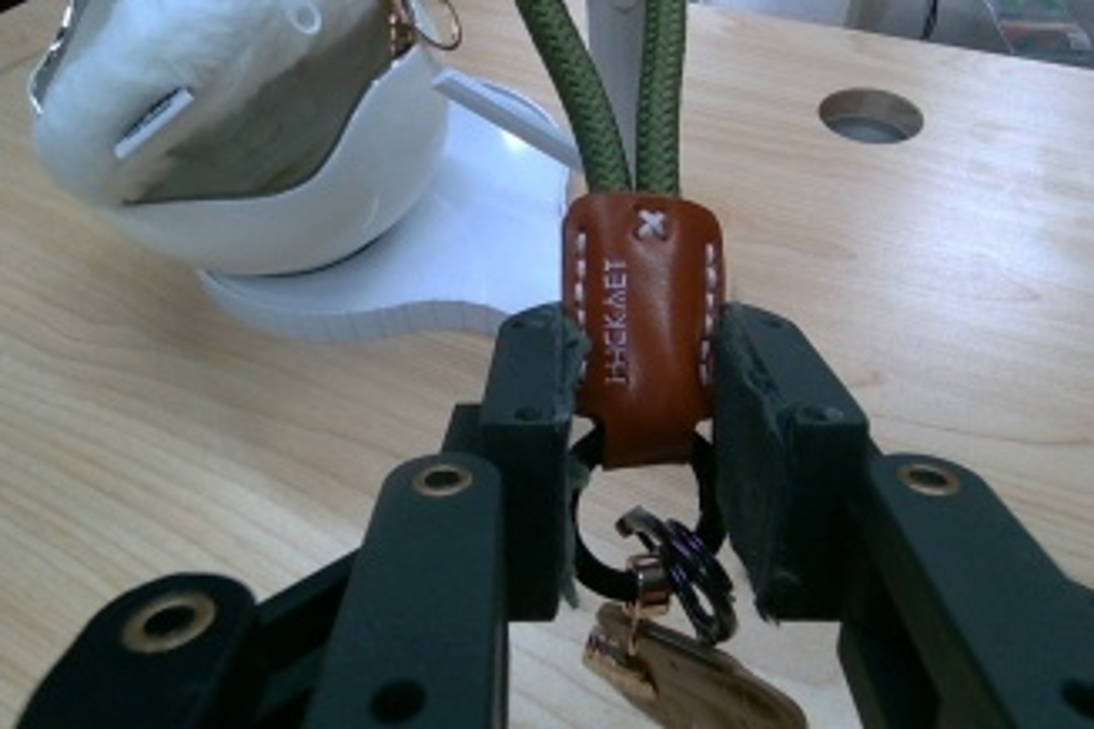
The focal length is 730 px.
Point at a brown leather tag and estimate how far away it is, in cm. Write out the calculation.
Position in the image: (640, 259)
Edge pixels: (644, 195), (644, 463)
Size in the image = 463 − 195 = 268 px
Physical size ≈ 3.5 cm
Distance = focal length × physical size / size in the image = 730 × 3.5 / 268 = 9.5 cm
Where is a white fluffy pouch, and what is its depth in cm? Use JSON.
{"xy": [242, 128], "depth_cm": 20.2}
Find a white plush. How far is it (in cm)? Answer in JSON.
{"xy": [199, 35], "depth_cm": 17.9}
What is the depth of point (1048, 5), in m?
1.687
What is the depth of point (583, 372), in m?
0.095
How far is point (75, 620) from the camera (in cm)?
20.6
